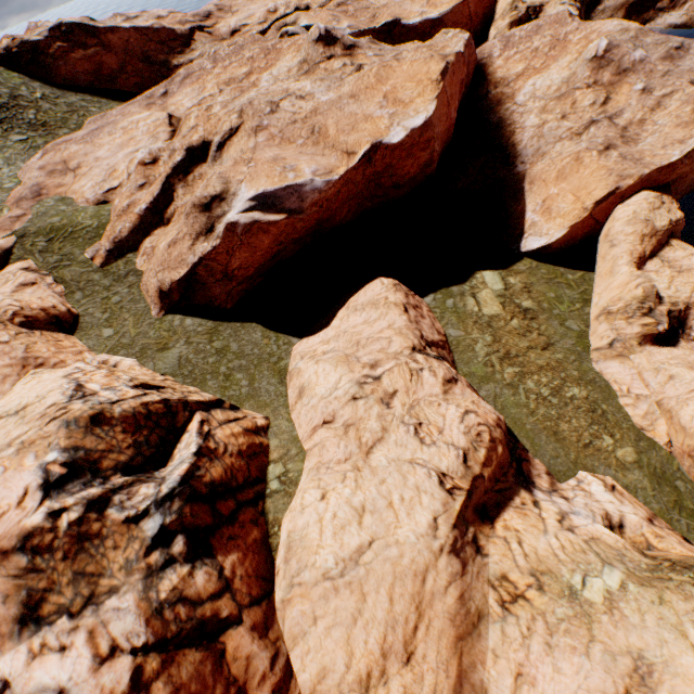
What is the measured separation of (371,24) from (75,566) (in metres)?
62.4

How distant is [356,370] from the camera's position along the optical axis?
56.9 feet

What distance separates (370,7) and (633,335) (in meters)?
58.3

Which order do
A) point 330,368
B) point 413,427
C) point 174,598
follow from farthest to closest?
point 330,368 → point 413,427 → point 174,598

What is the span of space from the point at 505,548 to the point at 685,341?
17.4 m

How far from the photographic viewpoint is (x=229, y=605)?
11164 mm

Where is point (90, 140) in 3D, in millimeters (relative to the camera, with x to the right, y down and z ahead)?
(-24920, -20073, 33719)

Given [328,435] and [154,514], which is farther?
[328,435]

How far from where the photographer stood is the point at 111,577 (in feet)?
34.3

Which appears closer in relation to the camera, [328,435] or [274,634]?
[274,634]

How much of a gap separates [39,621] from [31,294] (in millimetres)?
19853

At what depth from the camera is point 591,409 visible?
19.1 meters

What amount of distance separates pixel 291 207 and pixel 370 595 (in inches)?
816

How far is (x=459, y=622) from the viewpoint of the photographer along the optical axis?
11812mm

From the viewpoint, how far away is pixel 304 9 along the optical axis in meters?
51.8

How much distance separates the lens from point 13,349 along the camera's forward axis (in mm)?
18453

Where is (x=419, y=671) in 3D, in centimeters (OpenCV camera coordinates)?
(228, 1027, 1097)

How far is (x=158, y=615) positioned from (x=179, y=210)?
83.3ft

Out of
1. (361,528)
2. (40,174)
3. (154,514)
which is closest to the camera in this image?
(154,514)

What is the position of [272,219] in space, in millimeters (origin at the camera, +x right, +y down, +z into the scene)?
(-4495, -7711, 21000)

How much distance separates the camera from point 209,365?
67.7 feet

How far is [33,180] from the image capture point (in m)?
30.0

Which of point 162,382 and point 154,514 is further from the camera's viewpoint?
point 162,382
